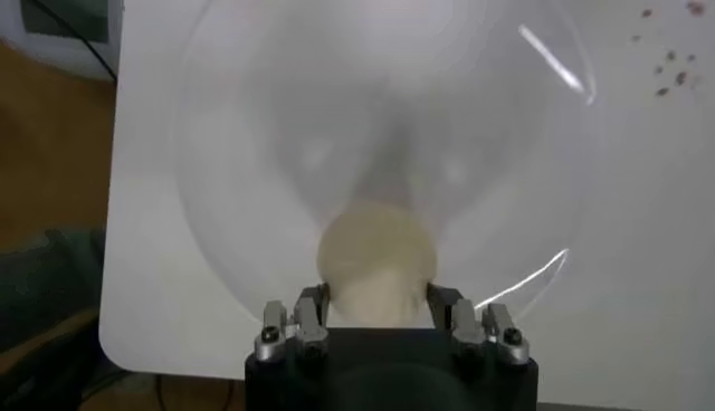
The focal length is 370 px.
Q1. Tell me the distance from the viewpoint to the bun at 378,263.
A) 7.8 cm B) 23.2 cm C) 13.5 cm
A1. B

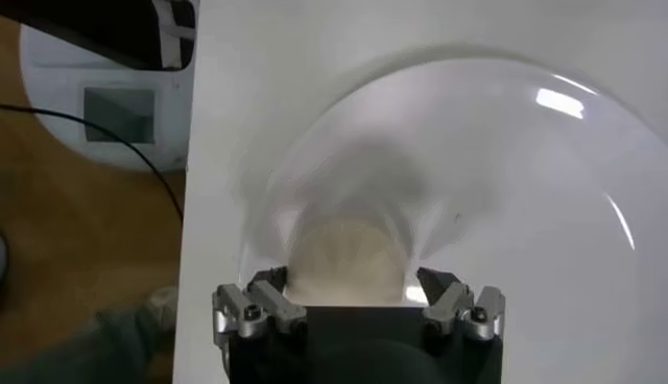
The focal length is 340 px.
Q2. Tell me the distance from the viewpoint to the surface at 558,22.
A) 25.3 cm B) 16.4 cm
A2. A

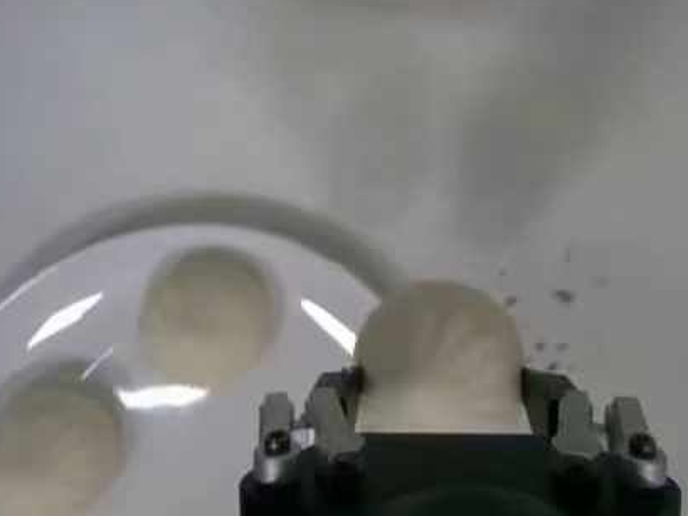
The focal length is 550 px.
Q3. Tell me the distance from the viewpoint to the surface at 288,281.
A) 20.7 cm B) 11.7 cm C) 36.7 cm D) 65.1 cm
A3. C

